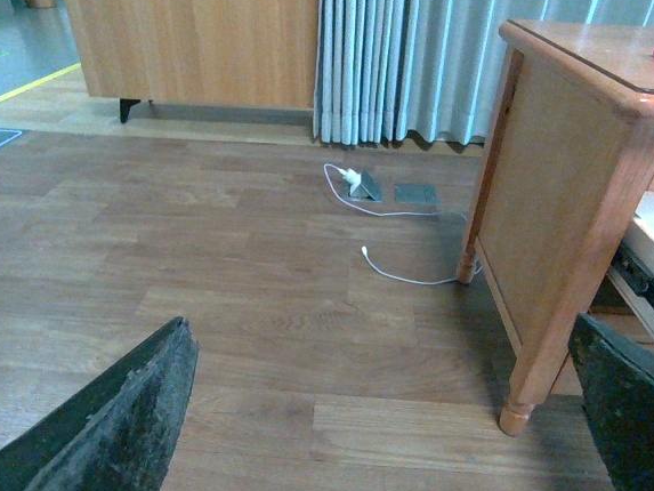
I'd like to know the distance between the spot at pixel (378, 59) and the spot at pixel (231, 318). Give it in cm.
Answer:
98.1cm
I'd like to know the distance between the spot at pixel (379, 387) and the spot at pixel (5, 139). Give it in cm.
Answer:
150.6cm
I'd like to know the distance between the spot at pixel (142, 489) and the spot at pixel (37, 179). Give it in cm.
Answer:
147.8cm
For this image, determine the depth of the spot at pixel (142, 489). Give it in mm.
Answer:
79mm
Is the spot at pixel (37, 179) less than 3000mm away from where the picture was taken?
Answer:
yes
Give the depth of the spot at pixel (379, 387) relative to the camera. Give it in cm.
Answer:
76.2cm
